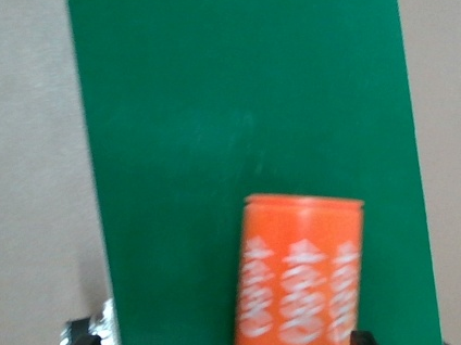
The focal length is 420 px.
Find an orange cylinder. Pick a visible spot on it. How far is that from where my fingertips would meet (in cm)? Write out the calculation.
Where the fingertips would meet: at (229, 342), depth: about 16.4 cm
Orange cylinder: at (301, 241), depth: about 14.6 cm
Forward = object depth - fingertip depth = 14.6 - 16.4 = -1.8 cm
Right of the fingertips: about 2.6 cm
Down from the fingertips: about -4.2 cm
Distance = sqrt(forward^2 + right^2 + down^2) = sqrt((-1.8)^2 + 2.6^2 + (-4.2)^2) = 5.3 cm
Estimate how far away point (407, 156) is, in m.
0.199
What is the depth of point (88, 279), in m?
0.234
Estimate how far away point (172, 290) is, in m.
0.177
